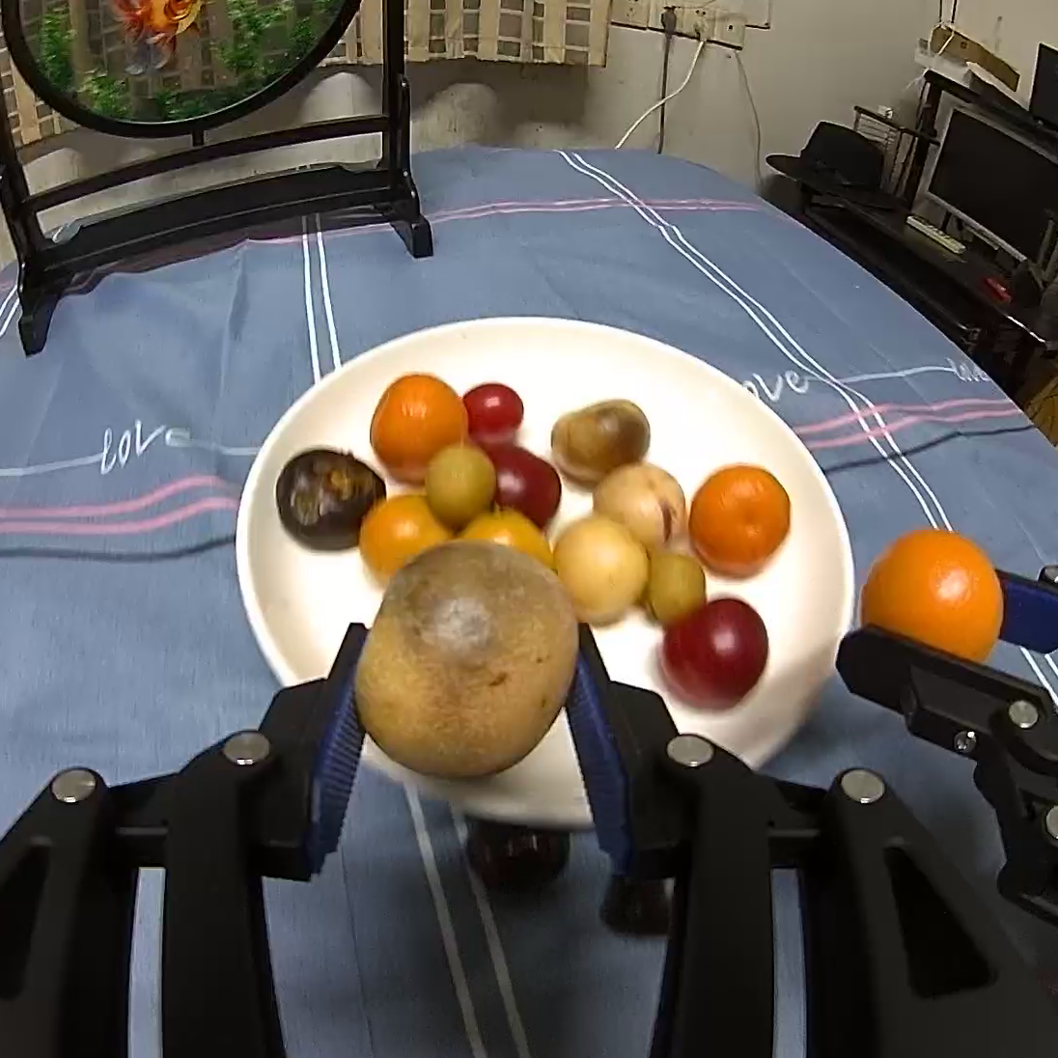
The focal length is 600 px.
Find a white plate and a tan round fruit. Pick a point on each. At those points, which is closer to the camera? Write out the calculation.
White plate: pixel (301, 598), depth ≈ 22.1 cm
Tan round fruit: pixel (467, 655), depth ≈ 8.7 cm
Compare the depths: 8.7 < 22.1
Closer: tan round fruit
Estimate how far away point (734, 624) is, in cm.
18.0
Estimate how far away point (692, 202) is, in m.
0.54
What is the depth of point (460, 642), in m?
0.09
